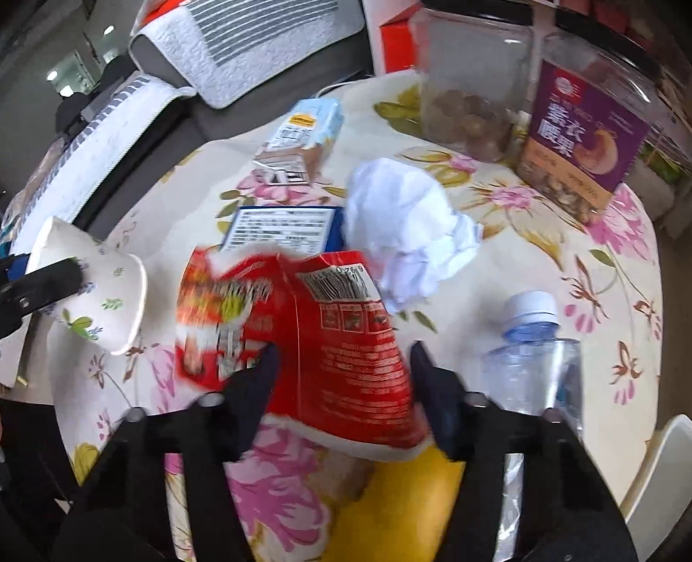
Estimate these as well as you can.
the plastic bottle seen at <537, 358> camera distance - 10.5 centimeters
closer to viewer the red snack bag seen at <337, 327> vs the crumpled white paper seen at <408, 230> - the red snack bag
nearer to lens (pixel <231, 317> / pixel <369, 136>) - pixel <231, 317>
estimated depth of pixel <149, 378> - 17.0 centimeters
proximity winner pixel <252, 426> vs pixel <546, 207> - pixel <252, 426>
